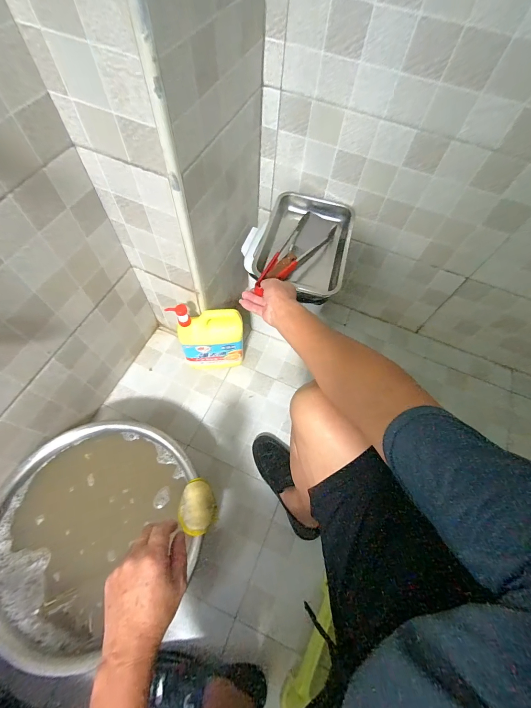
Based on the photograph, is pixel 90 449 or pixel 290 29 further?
pixel 90 449

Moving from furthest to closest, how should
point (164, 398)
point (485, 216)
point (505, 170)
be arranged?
point (164, 398) > point (485, 216) > point (505, 170)

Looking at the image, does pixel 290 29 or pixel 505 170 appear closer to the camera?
pixel 290 29

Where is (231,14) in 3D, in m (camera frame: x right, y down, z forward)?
(-0.056, -0.555, 0.490)

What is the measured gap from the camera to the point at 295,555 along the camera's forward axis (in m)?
0.80

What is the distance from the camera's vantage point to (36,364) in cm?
65.0

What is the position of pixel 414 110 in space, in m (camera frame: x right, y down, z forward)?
(0.302, -0.492, 0.607)

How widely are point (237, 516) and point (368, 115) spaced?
103.1cm

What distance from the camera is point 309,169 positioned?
776 millimetres

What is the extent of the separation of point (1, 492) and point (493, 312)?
4.867 ft

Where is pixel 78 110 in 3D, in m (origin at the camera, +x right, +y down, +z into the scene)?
(-0.292, -0.380, 0.468)

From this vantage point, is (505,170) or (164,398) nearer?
(505,170)

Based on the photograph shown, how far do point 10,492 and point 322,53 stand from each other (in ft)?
3.78

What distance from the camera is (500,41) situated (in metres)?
0.48

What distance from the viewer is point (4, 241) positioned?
1.617ft

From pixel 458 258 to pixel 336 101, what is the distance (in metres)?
0.55

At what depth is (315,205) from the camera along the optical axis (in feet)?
2.73

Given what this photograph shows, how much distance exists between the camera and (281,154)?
77.2cm

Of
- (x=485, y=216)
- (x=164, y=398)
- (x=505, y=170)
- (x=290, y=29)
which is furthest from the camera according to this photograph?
(x=164, y=398)

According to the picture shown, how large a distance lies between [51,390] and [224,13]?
0.82m

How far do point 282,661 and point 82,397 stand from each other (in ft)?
2.71

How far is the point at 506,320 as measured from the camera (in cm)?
100.5

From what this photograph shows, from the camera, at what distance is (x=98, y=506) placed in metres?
0.71
